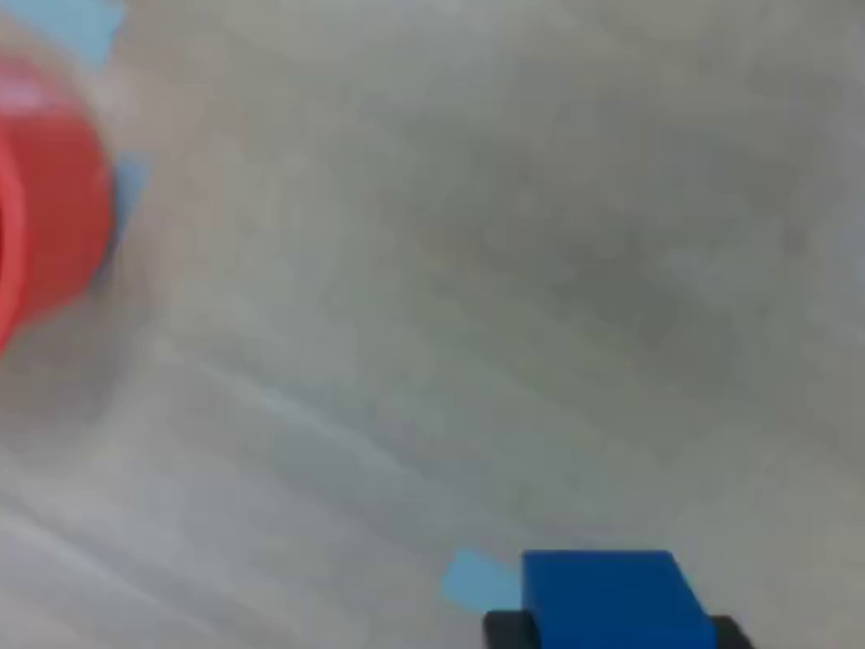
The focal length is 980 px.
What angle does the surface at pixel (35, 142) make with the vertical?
Approx. 8 deg.

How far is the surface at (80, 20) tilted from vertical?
Approx. 89 deg.

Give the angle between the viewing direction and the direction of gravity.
Approx. 15 deg.

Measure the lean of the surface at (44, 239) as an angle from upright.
Approx. 7 deg.

